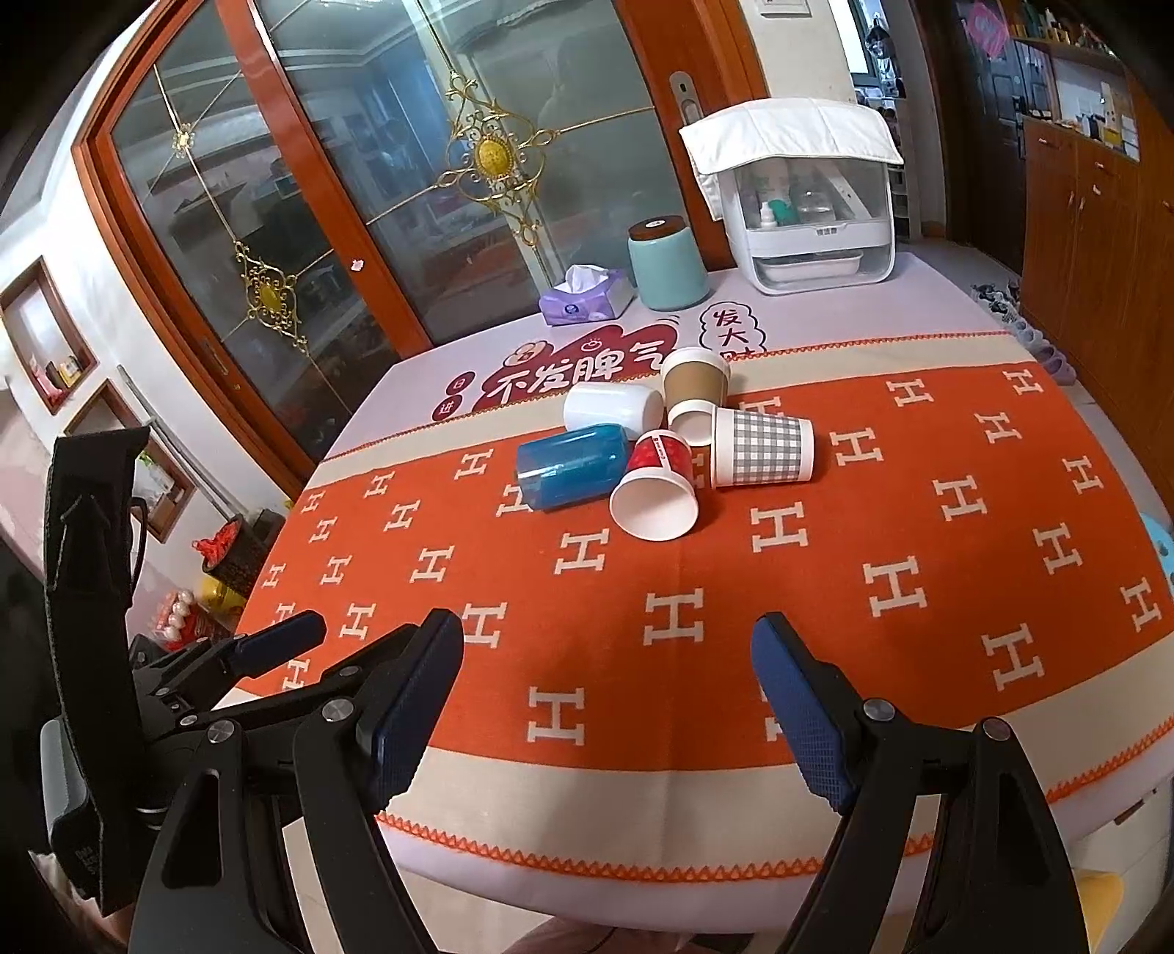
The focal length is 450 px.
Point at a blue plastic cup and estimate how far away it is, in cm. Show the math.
Location: (564, 468)
Opposite edges: (566, 431), (583, 501)
Size in the image = sqrt((583 - 566)^2 + (501 - 431)^2) = 72 px
True size: about 7.0 cm
Depth = focal length * true size / size in the image = 450 * 7.0 / 72 = 43.8 cm
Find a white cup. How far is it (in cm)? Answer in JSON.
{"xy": [593, 402], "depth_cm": 47.4}
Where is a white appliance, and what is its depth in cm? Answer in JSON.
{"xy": [792, 173], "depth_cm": 49.2}
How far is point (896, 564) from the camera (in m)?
0.30
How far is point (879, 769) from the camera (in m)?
0.06
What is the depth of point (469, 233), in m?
0.77
